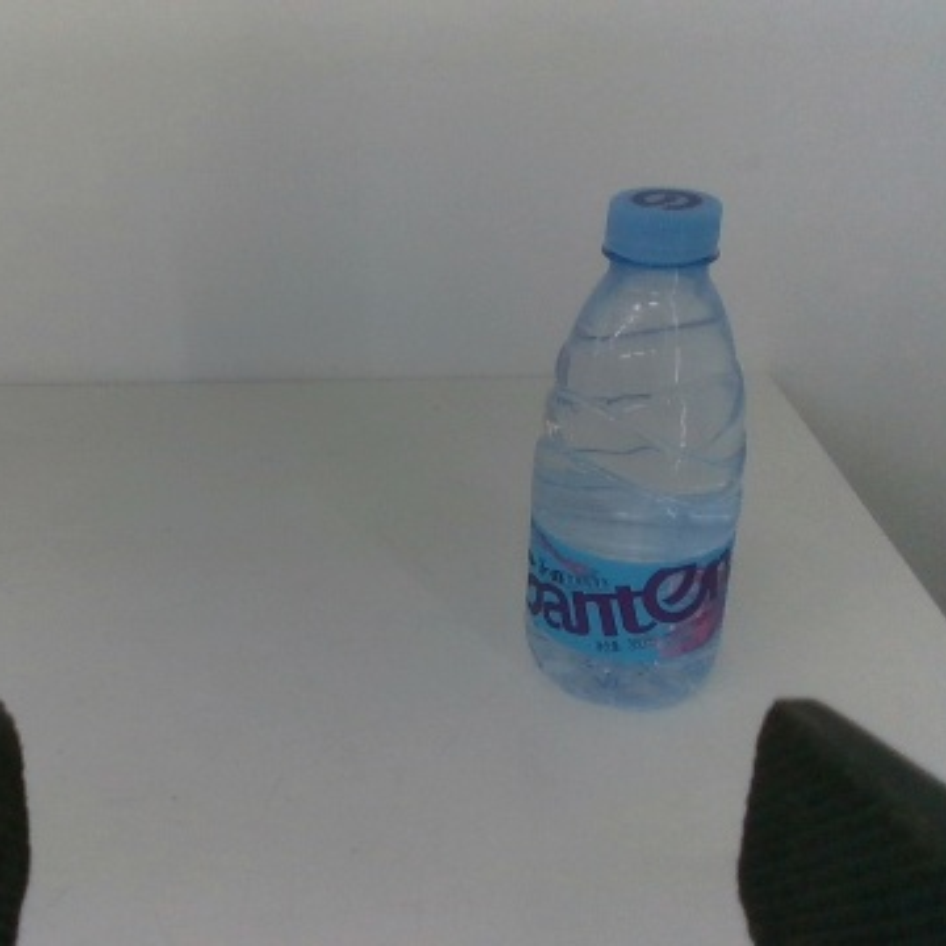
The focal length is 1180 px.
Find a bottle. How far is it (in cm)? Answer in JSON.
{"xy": [642, 442], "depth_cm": 36.1}
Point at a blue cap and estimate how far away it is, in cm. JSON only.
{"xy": [666, 219], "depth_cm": 33.6}
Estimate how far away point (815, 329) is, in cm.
62.5
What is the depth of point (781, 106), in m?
0.571
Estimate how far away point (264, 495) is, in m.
0.538
